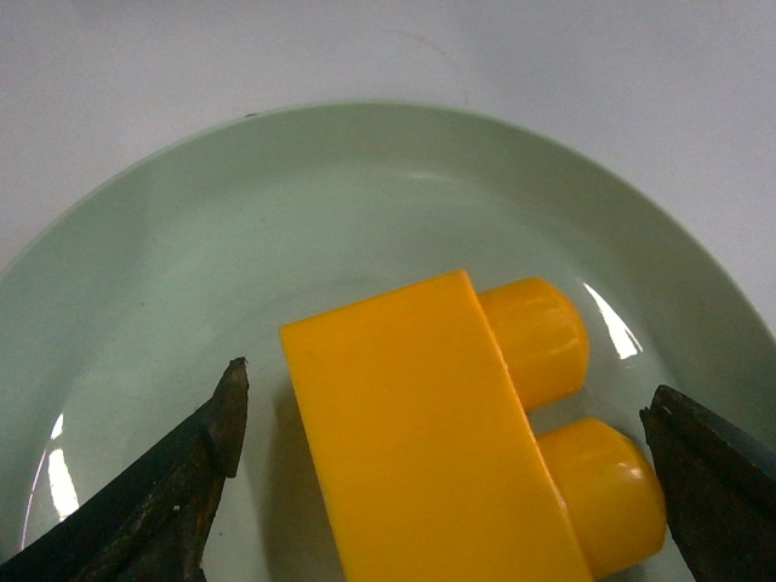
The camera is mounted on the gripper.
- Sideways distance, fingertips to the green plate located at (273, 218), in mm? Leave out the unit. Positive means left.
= 41
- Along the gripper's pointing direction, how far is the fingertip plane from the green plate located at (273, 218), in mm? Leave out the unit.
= 47
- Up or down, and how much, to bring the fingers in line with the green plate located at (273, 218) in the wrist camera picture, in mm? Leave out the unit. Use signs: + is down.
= -24
